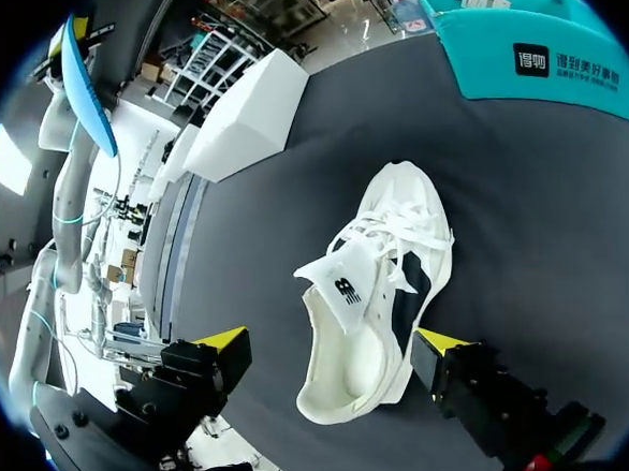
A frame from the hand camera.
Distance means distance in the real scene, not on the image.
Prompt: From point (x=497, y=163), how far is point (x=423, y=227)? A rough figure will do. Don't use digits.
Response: one hundred forty-nine millimetres

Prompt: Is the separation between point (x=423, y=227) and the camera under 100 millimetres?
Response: no

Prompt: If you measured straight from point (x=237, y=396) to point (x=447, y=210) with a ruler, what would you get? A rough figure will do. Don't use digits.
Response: five hundred twenty-three millimetres

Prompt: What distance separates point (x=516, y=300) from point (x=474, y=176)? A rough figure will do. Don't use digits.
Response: one hundred fifty-four millimetres

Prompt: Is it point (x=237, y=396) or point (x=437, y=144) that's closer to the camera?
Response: point (x=437, y=144)

